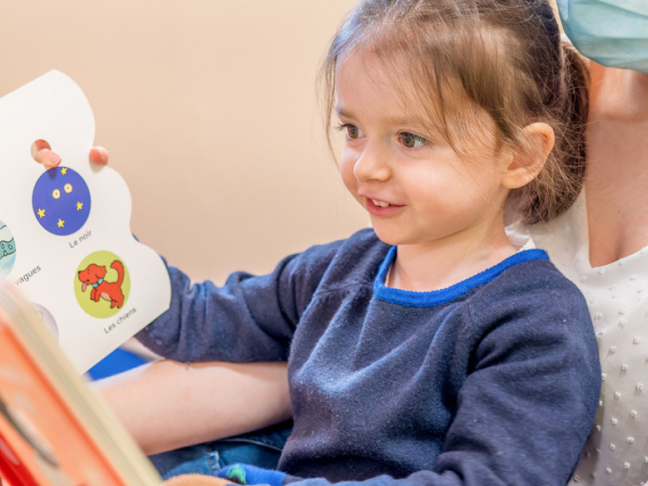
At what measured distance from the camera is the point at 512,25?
820mm

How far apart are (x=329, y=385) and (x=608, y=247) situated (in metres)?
0.33

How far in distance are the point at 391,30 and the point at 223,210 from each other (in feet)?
2.53

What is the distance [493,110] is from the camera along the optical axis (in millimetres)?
808

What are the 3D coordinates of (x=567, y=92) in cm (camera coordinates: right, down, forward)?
(26, -16, 91)

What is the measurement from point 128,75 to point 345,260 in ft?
2.66

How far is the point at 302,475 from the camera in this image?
34.7 inches

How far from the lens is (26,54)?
170 cm

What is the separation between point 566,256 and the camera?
0.92 metres

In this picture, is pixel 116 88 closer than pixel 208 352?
No

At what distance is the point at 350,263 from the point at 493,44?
0.30 metres

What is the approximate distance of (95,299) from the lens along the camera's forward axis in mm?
913

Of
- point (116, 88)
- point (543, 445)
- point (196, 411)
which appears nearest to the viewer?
point (543, 445)

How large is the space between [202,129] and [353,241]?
63 cm

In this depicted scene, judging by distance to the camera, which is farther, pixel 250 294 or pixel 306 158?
pixel 306 158

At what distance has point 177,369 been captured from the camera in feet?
3.37

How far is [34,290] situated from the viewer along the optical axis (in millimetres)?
866

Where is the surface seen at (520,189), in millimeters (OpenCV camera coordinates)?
(216, -59, 931)

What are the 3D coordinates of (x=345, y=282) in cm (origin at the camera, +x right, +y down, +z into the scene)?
(2, 4, 94)

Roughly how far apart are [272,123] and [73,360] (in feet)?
2.25

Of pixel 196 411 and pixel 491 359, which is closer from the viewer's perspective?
pixel 491 359

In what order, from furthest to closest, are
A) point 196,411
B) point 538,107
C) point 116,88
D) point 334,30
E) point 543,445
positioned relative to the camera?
1. point 116,88
2. point 334,30
3. point 196,411
4. point 538,107
5. point 543,445

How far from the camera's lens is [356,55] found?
0.82 m
